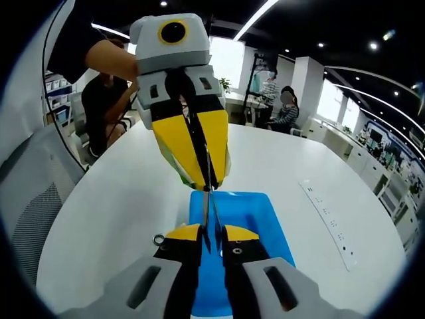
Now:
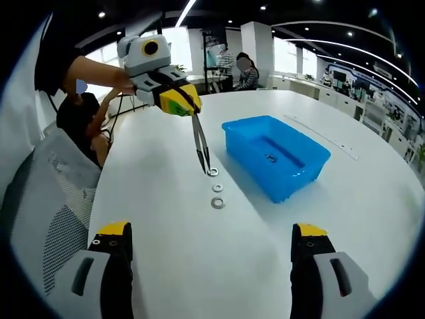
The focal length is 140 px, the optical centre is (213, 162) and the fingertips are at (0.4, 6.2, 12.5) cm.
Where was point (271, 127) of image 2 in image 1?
[260, 210]
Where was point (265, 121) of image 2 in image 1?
[257, 200]
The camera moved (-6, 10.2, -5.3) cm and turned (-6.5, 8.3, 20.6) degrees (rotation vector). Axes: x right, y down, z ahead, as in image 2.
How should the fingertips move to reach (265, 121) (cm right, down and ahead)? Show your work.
Same point in image 1: (257, 200)
Lens distortion: too large to triangulate
Estimated depth ≈ 28.2 cm
Right of the camera ≈ 11.5 cm
Down from the camera ≈ -8.9 cm
Offset = (right, down, depth) - fingertips = (11.5, -8.9, 28.2) - (0.4, 6.2, 12.5) = (11.1, -15.1, 15.7) cm
Would closing now pinch that exact spot? no
